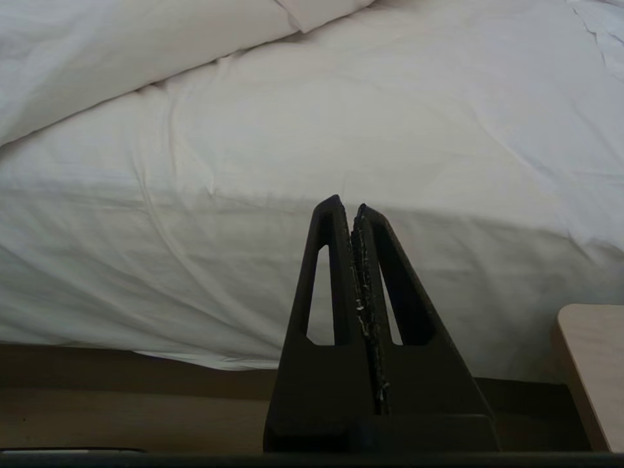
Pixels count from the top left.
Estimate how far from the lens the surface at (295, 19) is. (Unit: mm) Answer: 497
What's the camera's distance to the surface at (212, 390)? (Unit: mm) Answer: 747
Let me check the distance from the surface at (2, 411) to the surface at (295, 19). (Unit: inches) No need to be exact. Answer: 33
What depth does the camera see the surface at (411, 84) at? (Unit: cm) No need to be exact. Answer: 43
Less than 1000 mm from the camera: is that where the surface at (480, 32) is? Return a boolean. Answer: true
